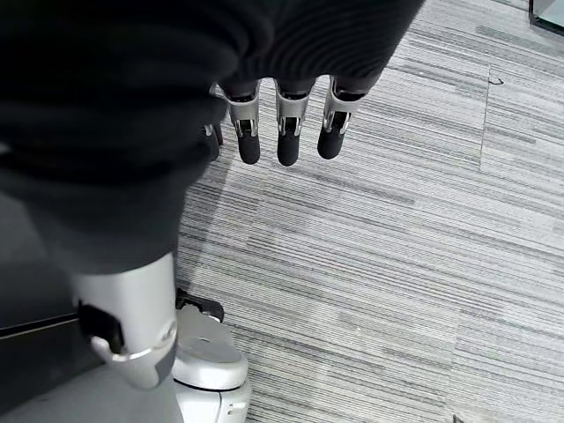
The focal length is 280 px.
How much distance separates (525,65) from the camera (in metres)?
0.690

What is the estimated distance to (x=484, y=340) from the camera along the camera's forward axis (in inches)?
21.67

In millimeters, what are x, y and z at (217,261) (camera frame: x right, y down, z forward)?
(-106, 75, 571)

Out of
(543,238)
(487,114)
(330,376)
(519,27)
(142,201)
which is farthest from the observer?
(519,27)

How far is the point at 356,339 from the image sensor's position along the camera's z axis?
1.797ft

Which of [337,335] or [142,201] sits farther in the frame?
[337,335]

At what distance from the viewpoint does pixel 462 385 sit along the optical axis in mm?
533

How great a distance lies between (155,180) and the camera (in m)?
0.061

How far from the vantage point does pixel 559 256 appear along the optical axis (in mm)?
588

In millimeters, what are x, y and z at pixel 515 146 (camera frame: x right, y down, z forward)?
(572, -181, 642)

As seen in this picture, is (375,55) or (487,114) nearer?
(375,55)

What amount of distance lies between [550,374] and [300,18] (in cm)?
80.0

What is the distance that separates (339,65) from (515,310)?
715 millimetres

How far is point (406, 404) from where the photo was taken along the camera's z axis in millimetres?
526

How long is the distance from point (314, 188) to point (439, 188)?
27.7 centimetres

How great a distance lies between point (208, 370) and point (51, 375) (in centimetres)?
13.3

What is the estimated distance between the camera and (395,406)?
1.721 ft

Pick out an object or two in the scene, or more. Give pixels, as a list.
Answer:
- floor [423,265]
